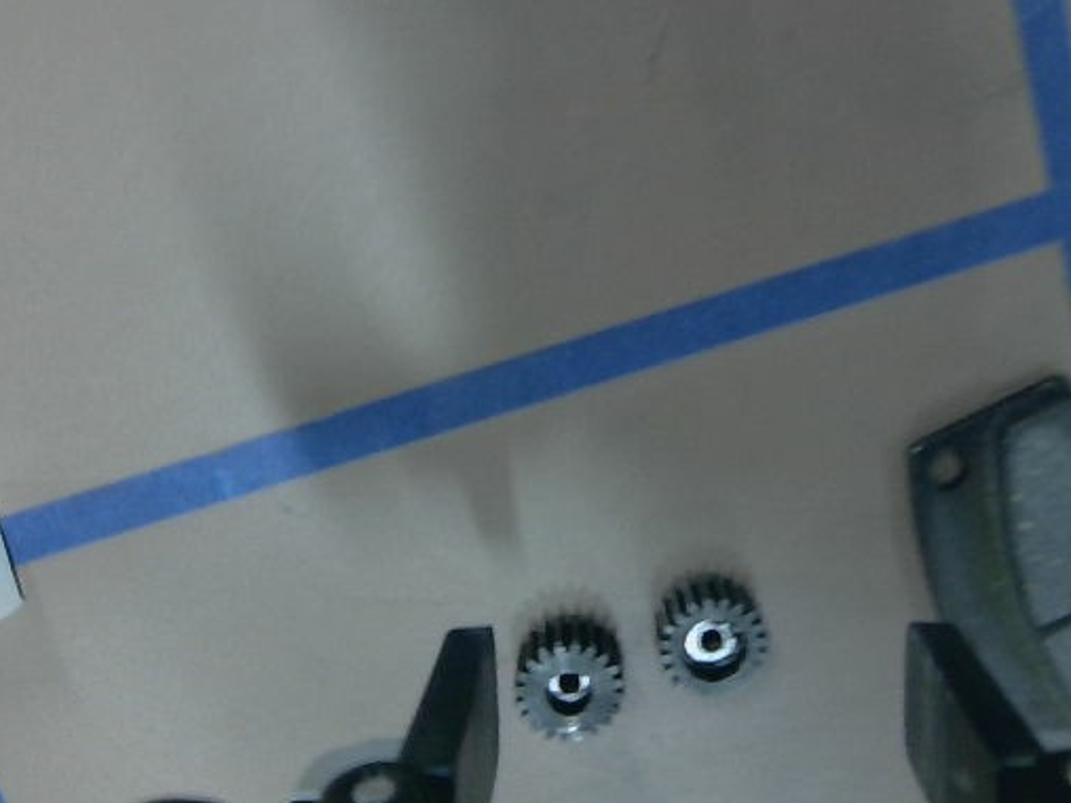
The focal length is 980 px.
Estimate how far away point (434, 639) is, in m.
0.197
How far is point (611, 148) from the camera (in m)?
0.180
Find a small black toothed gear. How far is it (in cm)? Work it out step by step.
Pixel: (708, 622)
Edge pixels: (691, 578), (727, 687)
Size in pixels = sqrt((727 - 691)^2 + (687 - 578)^2) = 115 px
Physical size ≈ 2.4 cm
Distance = focal length * physical size / size in pixels = 980 * 2.4 / 115 = 20.5 cm
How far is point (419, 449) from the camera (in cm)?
18.8
